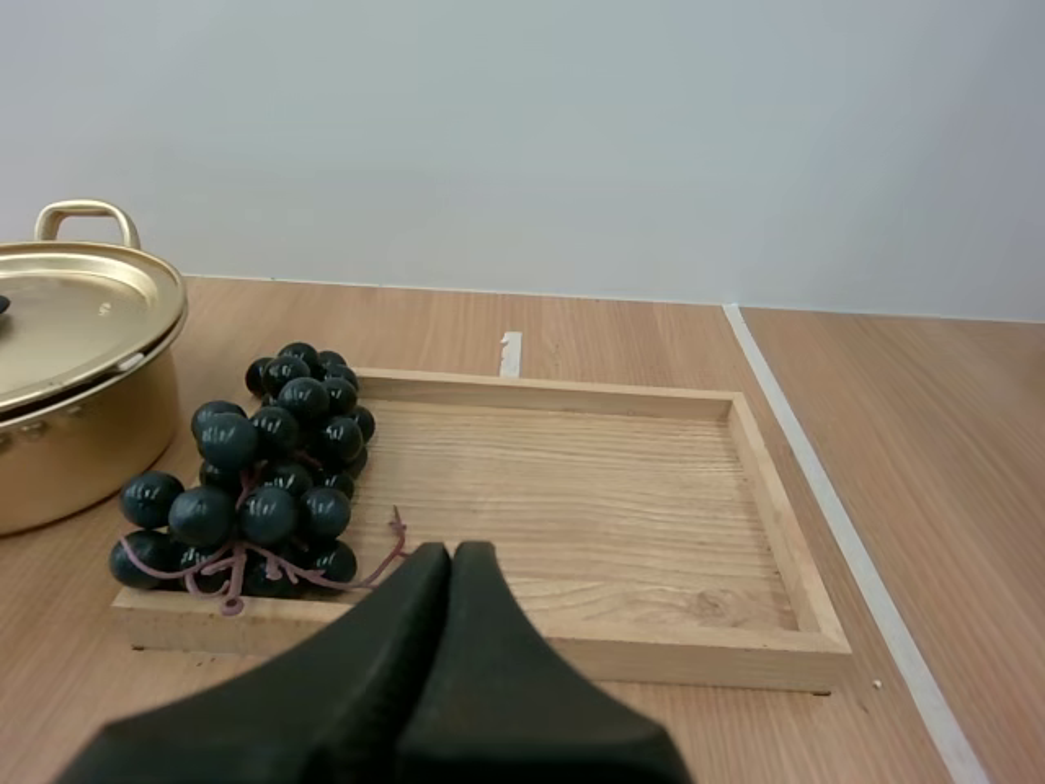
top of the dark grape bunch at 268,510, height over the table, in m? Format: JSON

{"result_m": 0.069}

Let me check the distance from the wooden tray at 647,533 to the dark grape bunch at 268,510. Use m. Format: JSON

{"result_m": 0.158}

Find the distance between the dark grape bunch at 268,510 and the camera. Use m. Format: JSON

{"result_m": 0.223}

